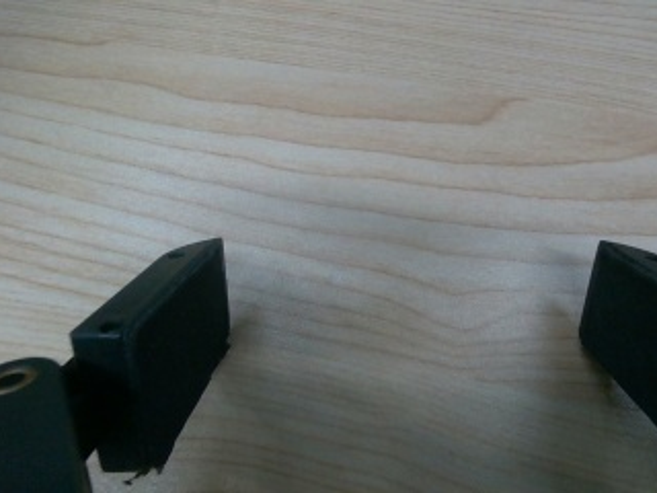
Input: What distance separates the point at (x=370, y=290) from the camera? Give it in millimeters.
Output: 107mm
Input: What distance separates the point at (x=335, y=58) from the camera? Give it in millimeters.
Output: 144mm
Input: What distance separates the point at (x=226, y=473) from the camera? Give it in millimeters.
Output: 91mm
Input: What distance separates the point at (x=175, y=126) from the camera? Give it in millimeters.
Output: 135mm
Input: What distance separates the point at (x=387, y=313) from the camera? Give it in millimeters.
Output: 104mm
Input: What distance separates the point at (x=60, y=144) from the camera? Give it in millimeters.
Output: 135mm
